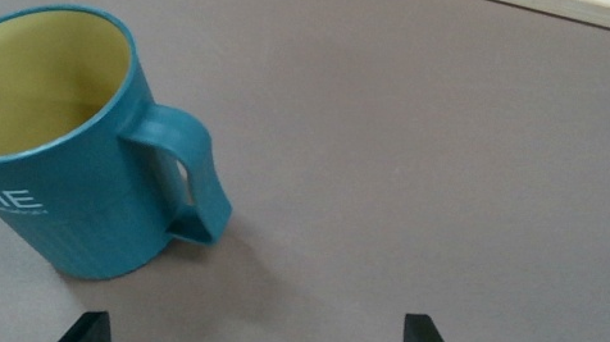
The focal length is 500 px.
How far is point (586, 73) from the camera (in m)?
0.293
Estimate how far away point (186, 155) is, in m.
0.174
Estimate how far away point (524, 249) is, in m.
0.227
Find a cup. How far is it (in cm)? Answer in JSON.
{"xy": [54, 142], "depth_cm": 15.8}
